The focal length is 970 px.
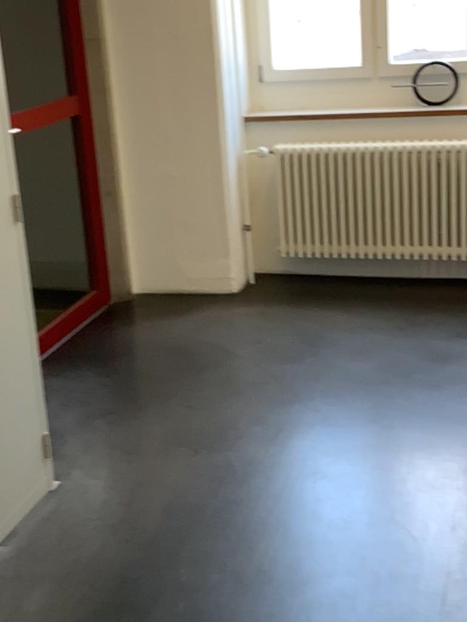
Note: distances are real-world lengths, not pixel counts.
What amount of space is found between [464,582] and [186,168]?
278 centimetres

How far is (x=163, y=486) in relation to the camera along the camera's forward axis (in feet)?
10.4

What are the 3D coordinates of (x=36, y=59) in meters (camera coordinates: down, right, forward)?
(-1.28, -1.01, 4.87)

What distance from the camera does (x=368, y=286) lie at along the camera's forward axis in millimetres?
4887

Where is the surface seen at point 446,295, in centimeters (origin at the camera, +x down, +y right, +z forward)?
(-8, 103, 472)

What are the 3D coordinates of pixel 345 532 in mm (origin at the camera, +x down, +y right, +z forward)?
(633, 323, 2866)

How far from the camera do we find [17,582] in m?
2.74

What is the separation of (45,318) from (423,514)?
2326 mm

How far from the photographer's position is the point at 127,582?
270 cm

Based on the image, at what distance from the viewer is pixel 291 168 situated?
492cm

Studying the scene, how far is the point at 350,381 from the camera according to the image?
3.85 m

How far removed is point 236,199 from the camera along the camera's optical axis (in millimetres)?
4966

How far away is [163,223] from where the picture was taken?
4.94 m

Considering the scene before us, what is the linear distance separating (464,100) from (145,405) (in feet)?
7.47

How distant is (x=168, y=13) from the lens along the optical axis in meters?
4.61
